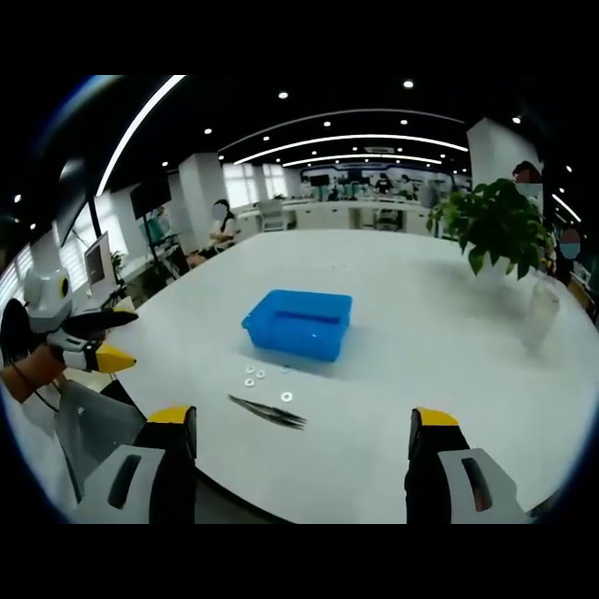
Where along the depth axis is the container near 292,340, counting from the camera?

30.6 cm

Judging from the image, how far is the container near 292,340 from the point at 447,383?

25.4 cm

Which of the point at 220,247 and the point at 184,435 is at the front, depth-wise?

The point at 184,435

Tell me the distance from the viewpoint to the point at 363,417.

21.8 cm

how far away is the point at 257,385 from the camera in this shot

28.2 cm

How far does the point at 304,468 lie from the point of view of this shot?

17.3 cm

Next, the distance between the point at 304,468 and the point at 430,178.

568.9 cm

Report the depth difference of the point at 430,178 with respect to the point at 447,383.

305.3 cm

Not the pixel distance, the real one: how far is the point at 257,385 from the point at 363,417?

16.1 cm

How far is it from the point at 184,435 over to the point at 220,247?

245.4 cm

